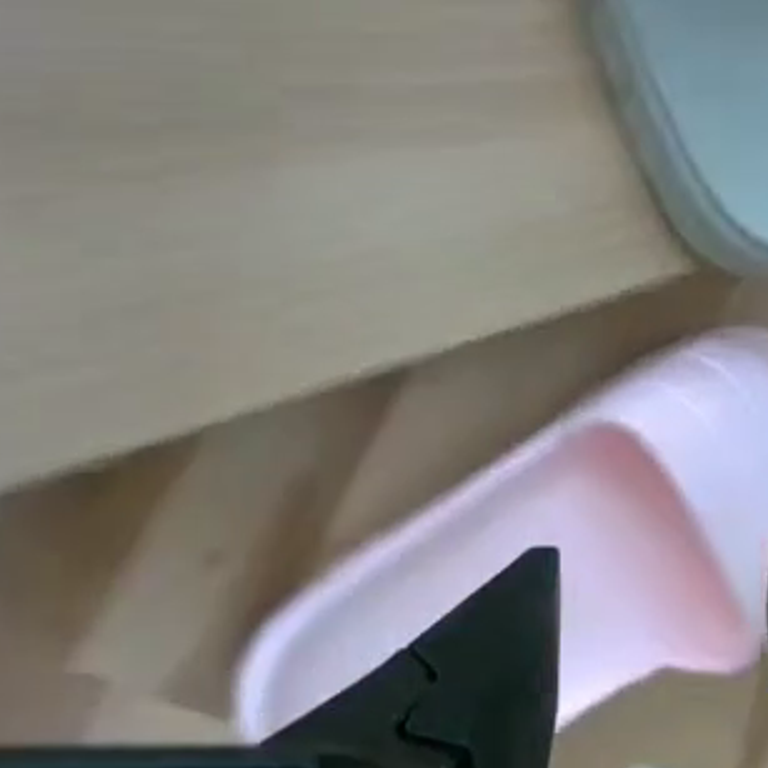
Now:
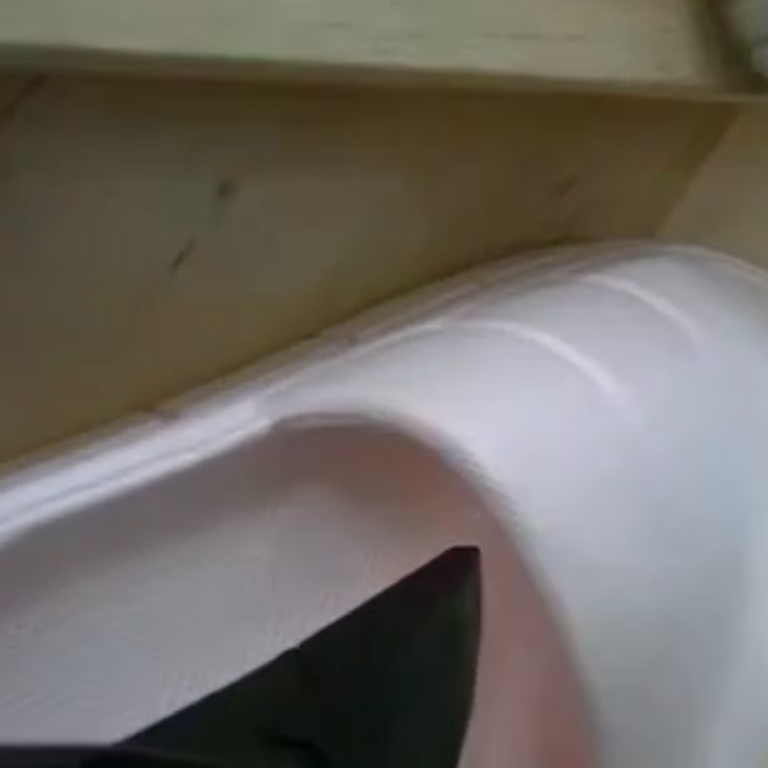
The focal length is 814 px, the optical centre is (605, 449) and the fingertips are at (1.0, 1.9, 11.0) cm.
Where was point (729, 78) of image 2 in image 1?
[694, 259]
